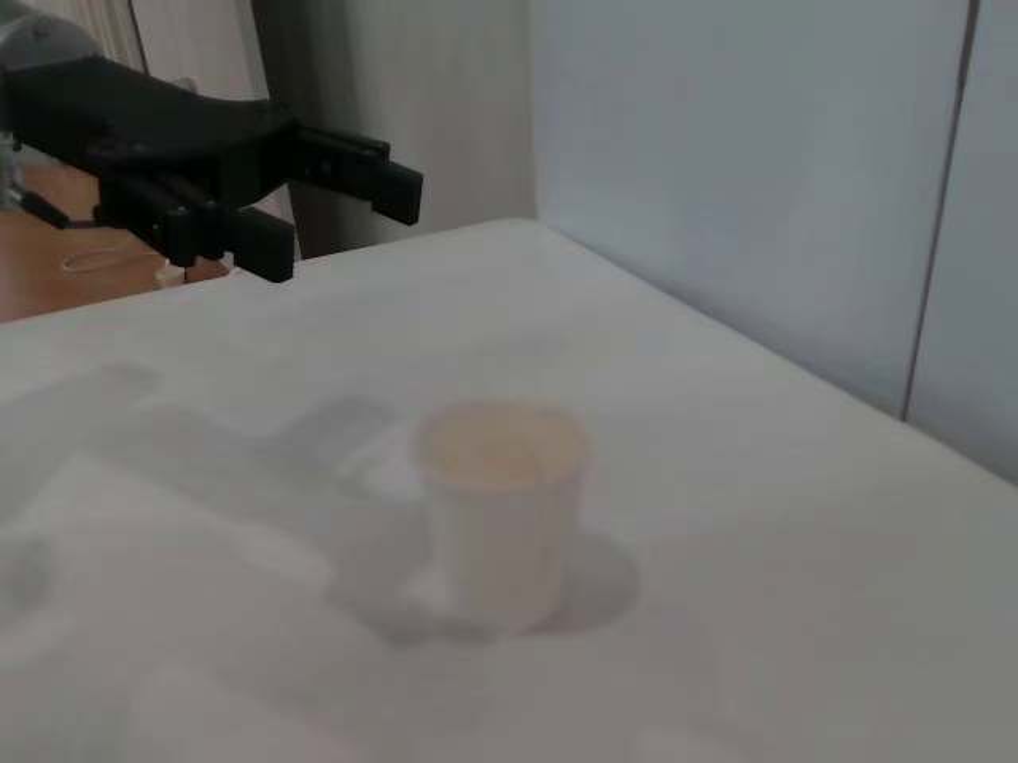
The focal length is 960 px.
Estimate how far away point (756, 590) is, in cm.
43.6
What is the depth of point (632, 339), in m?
0.671
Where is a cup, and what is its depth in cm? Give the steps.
Position in the image: (500, 461)
Opposite edges: (502, 401), (502, 631)
Apparent size = 631 - 401 = 230 px
Physical size ≈ 10.0 cm
Distance = focal length × physical size / apparent size = 960 × 10.0 / 230 = 41.7 cm
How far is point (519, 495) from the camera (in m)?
0.369
